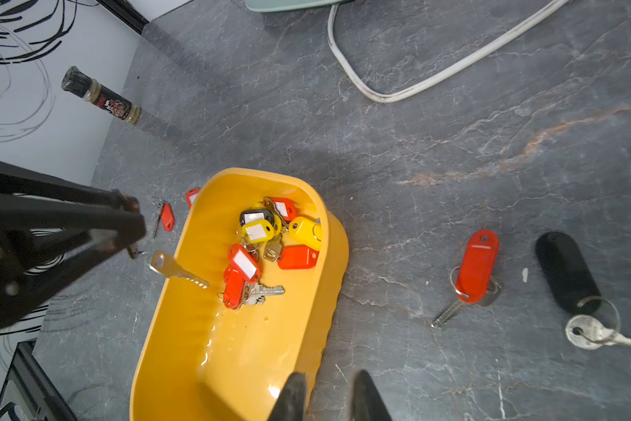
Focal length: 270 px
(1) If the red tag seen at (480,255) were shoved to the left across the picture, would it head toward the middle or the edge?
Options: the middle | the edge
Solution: the middle
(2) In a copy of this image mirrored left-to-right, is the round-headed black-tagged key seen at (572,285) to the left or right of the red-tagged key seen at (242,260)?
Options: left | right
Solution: left
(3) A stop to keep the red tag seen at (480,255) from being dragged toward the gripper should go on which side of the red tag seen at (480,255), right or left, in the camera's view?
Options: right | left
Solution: left
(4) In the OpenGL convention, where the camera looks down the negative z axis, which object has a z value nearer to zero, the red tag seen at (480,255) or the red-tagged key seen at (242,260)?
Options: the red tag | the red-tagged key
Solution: the red tag
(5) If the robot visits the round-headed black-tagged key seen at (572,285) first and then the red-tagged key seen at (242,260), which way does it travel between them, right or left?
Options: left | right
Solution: left
